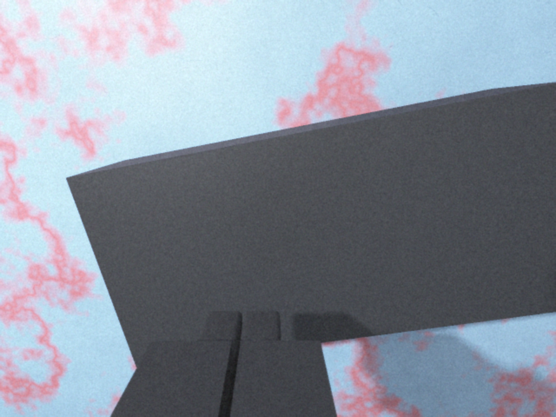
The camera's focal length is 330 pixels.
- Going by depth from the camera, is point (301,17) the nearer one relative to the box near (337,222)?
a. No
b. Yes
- a.
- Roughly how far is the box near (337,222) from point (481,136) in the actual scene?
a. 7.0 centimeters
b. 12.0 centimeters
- a.
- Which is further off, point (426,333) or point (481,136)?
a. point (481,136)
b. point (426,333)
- b.
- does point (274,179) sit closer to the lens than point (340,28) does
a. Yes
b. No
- a.
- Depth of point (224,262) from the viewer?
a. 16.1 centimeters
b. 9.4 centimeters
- a.
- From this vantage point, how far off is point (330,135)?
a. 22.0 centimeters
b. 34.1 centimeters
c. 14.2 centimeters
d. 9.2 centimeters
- c.
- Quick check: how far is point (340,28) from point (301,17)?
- 2.1 centimeters
